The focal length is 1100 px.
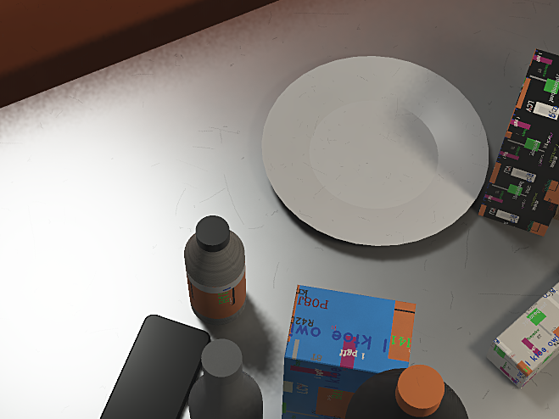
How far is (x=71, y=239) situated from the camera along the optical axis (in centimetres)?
111.4

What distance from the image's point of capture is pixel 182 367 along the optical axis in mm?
1038

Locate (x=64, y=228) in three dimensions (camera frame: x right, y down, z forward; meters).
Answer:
(-0.219, 0.020, 1.120)

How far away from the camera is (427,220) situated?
111.4 centimetres

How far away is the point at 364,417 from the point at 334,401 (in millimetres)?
185

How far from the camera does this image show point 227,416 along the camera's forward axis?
0.854 metres

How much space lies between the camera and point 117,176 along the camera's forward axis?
1152mm

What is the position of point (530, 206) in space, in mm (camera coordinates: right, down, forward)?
(246, -3, 1086)

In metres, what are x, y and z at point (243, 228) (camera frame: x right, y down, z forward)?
(-0.037, 0.019, 1.123)

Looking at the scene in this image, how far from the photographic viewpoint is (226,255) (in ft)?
3.198

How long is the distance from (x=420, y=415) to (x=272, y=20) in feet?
2.147

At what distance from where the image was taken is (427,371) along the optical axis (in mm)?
716

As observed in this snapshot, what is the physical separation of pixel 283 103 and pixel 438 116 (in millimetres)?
167

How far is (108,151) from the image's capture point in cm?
116.8

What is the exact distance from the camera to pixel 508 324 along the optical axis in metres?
1.074

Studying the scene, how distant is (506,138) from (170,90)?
1.272ft

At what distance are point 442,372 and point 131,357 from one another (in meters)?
0.295

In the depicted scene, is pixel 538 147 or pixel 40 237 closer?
pixel 538 147

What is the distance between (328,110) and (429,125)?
0.109 m
